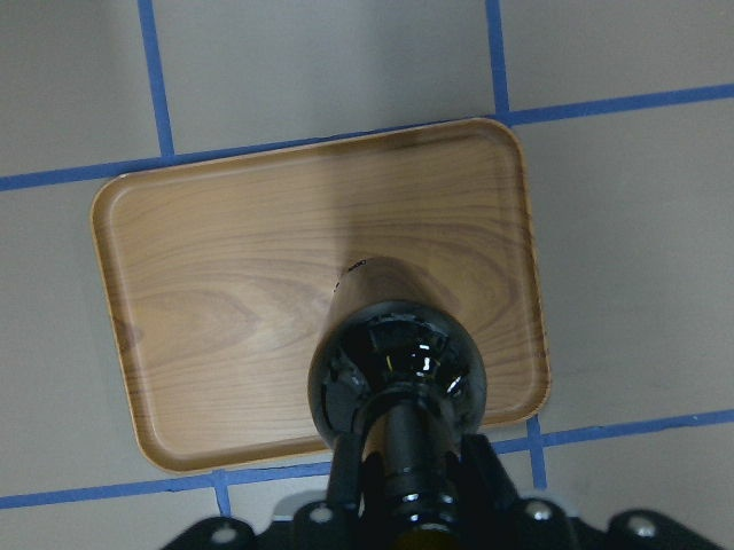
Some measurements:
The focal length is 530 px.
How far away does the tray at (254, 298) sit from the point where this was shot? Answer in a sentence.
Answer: The tray at (254, 298) appears at a camera distance of 390mm.
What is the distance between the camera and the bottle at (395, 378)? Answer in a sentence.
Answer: The distance between the lens and the bottle at (395, 378) is 191mm.
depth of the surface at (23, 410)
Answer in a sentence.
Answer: The surface at (23, 410) has a depth from the camera of 400mm.
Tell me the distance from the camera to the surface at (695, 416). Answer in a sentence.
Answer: The surface at (695, 416) has a depth from the camera of 406mm.
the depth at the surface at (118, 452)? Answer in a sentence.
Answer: The estimated depth of the surface at (118, 452) from the camera is 403mm.
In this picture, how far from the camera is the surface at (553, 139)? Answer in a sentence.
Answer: Measured from the camera, the surface at (553, 139) is 383mm away.
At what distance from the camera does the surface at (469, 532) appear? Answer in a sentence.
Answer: The scene depth at the surface at (469, 532) is 121mm.
